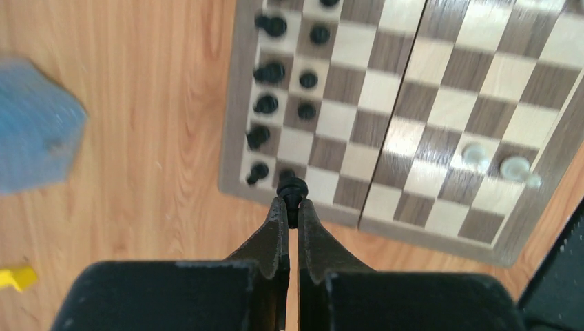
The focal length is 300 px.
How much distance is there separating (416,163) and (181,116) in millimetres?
235

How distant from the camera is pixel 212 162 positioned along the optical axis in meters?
0.320

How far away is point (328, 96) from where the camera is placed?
25.0 cm

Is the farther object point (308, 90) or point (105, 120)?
point (105, 120)

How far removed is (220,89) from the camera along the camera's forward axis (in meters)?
0.292

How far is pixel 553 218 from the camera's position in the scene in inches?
10.70

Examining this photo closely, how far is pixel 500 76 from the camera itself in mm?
221

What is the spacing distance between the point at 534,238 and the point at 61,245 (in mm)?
569

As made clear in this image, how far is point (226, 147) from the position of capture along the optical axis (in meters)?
0.284

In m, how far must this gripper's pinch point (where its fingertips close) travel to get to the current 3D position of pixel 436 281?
0.117

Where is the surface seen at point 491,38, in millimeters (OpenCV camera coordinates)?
(141, -94, 214)

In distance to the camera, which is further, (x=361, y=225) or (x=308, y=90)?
(x=361, y=225)

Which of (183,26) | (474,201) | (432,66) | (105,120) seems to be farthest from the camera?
(105,120)

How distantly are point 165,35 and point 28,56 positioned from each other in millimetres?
169

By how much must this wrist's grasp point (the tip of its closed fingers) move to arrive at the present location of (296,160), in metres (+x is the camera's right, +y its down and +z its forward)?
(0.001, -0.025, 0.125)

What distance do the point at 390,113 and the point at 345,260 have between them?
0.192 m

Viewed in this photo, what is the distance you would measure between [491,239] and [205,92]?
0.300 metres

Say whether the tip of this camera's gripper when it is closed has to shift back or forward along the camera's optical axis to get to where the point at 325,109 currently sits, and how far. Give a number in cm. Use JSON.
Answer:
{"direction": "forward", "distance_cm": 10.4}

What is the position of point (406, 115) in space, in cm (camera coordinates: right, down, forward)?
(8.9, -4.3, 24.2)

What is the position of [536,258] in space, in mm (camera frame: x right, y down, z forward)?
(234, 87, 288)

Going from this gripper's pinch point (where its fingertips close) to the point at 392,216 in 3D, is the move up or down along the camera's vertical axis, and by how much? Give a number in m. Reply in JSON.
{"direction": "down", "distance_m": 0.026}

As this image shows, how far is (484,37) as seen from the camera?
0.214m

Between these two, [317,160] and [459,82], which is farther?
[317,160]

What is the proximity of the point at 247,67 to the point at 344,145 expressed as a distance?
107mm

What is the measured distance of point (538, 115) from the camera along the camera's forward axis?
22.5 centimetres

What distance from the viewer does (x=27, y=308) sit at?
47.0 centimetres

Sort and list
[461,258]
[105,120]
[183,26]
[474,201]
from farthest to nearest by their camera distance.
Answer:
[105,120]
[461,258]
[183,26]
[474,201]
